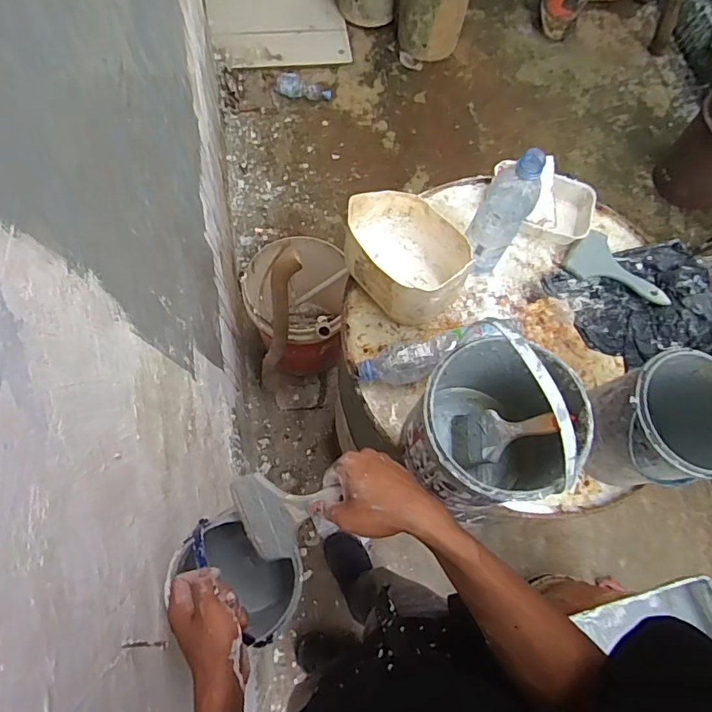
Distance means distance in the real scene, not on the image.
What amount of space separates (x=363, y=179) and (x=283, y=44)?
0.83 m

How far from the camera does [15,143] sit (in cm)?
40.9

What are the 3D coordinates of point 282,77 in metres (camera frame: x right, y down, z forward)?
(-0.331, -1.252, 2.255)

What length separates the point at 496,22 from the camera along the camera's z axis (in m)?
2.41

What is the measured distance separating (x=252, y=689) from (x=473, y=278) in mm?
990

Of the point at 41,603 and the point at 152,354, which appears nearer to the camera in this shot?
the point at 41,603

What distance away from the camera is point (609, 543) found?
1.60 m

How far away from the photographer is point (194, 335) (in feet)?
3.20

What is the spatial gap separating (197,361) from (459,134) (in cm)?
172.8

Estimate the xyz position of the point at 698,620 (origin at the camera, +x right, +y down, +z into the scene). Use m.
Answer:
(0.748, 0.578, 1.069)

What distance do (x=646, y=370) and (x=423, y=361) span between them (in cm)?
27.9

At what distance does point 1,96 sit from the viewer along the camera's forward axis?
39.9cm

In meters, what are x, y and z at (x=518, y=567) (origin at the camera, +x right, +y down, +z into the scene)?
(0.529, 0.689, 1.600)

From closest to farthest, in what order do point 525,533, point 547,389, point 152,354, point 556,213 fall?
point 547,389, point 152,354, point 556,213, point 525,533

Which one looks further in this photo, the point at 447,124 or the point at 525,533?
the point at 447,124

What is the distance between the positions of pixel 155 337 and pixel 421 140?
6.014 feet

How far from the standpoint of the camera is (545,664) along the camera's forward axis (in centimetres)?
40.4

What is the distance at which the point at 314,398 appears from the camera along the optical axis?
170.2 cm

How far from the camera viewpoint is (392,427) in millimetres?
732

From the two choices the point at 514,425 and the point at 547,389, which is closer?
the point at 547,389

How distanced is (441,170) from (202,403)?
1697 millimetres

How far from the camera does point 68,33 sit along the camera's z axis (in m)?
0.57

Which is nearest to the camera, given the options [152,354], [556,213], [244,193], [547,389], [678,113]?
[547,389]
